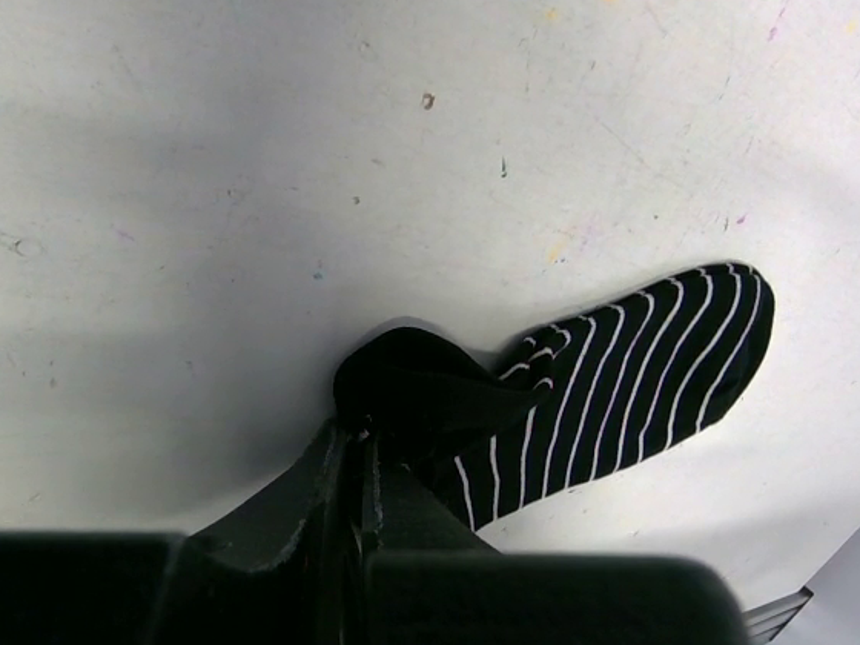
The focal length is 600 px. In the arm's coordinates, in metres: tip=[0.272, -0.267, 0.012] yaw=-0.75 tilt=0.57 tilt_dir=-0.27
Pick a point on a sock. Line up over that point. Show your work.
Sock: pixel (611, 384)
Spot straight below the gripper: (349, 420)
Gap right in the picture ≈ 0.087 m
Gap up in the picture ≈ -0.016 m (measured in the arm's xy plane; from this camera angle, the point appears above the landing spot)
Picture right, in the arm's axes = (cos(yaw), sin(yaw)) = (cos(-0.75), sin(-0.75)) = (0.732, -0.682)
Picture up, in the arm's axes = (-sin(yaw), cos(yaw)) = (0.682, 0.732)
Move = gap right * picture right + gap up * picture up = 0.087 * (0.732, -0.682) + (-0.016) * (0.682, 0.732) = (0.053, -0.071) m
Goal = tip + move = (0.272, -0.267) + (0.053, -0.071) = (0.325, -0.338) m
Length of the move = sqrt(0.053^2 + (-0.071)^2) = 0.089 m
Lined up before moving (within 0.02 m)? 0.089 >= 0.02, so no
